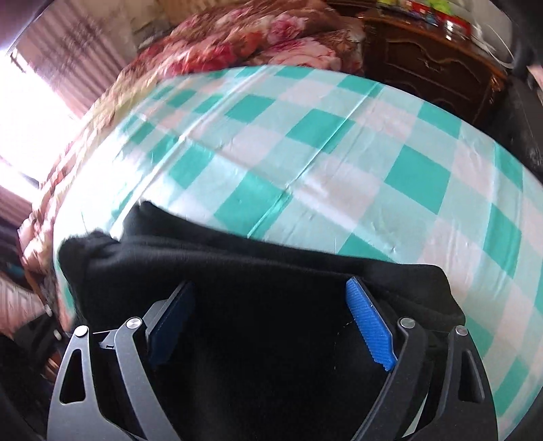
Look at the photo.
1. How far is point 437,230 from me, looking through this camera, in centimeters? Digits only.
13.3
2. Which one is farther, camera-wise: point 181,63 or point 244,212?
point 181,63
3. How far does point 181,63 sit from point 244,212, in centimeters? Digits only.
68.2
